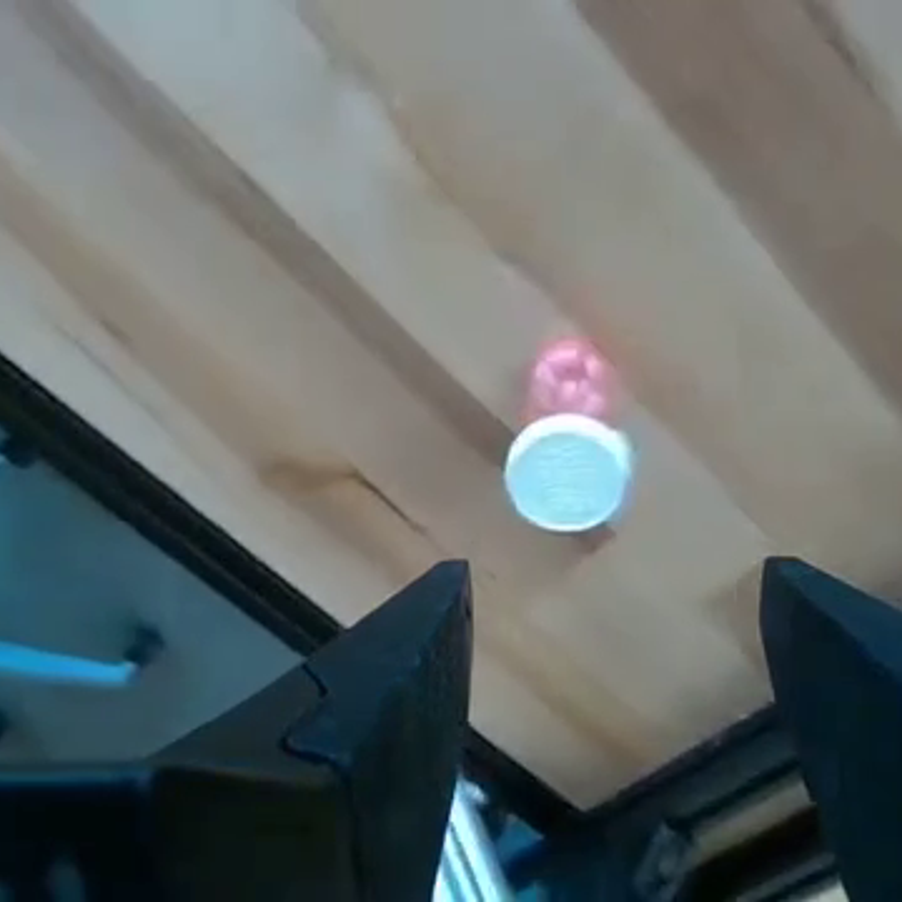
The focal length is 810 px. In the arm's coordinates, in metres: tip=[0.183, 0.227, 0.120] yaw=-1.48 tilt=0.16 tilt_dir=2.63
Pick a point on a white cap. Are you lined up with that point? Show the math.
White cap: at (567, 472)
Where the gripper would land: (636, 291)
Error right in the picture ≈ -0.014 m
Error up in the picture ≈ -0.023 m
Picture right, in the arm's axes = (cos(yaw), sin(yaw)) = (cos(-1.48), sin(-1.48)) = (0.091, -0.996)
Picture up, in the arm's axes = (-sin(yaw), cos(yaw)) = (0.996, 0.091)
Move = error right · picture right + error up · picture up = -0.014 · (0.091, -0.996) + (-0.023) · (0.996, 0.091) = (-0.024, 0.012) m
New position = tip + move = (0.183, 0.227) + (-0.024, 0.012) = (0.159, 0.239) m
Distance to move = √((-0.024)² + 0.012²) = 0.027 m
Lined up (within 0.02 m)? 0.027 ≥ 0.02, so no
